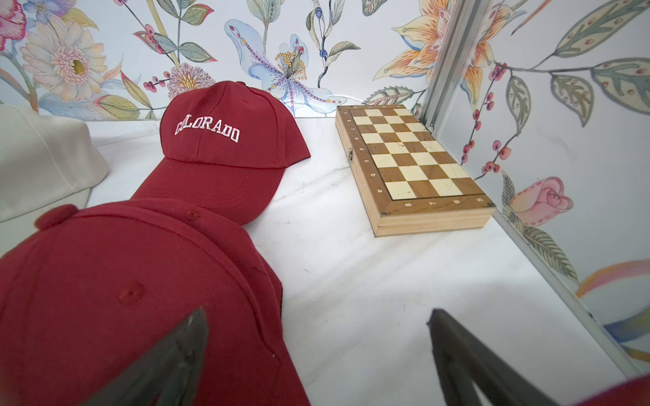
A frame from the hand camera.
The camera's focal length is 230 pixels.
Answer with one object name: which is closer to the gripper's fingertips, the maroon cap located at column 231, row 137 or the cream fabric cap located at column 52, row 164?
the maroon cap
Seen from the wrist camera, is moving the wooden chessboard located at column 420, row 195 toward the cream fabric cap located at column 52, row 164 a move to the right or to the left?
left
